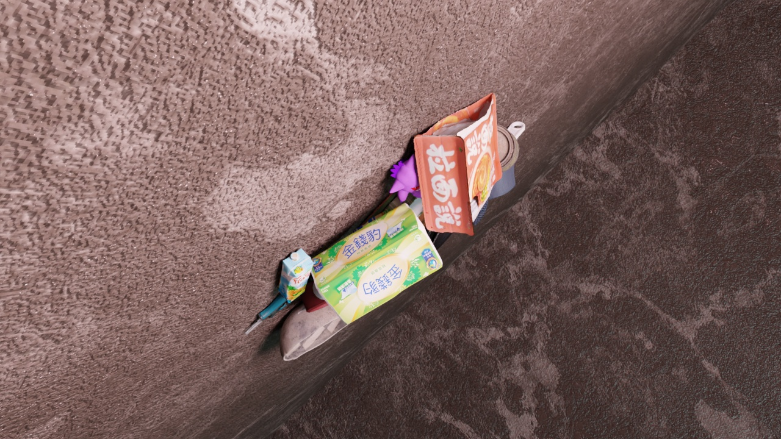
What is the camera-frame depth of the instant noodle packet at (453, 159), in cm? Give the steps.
Edges: (458, 110), (468, 235)
True span across the line of sight: about 20.3 cm
Apparent span = sqrt((468 - 458)^2 + (235 - 110)^2) = 125 px
Focal length: about 560 px
Distance from the camera = focal length * true span / apparent span = 560 * 20.3 / 125 = 90.9 cm
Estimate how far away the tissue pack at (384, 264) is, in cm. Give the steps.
Edges: (316, 294), (425, 227)
True span across the line of sight: about 21.3 cm
Apparent span = sqrt((425 - 316)^2 + (294 - 227)^2) = 128 px
Distance from the camera = focal length * true span / apparent span = 560 * 21.3 / 128 = 93.2 cm
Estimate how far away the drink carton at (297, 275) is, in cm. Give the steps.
Edges: (303, 249), (285, 298)
True span across the line of sight: about 8.3 cm
Apparent span = sqrt((303 - 285)^2 + (298 - 249)^2) = 52 px
Distance from the camera = focal length * true span / apparent span = 560 * 8.3 / 52 = 89.4 cm
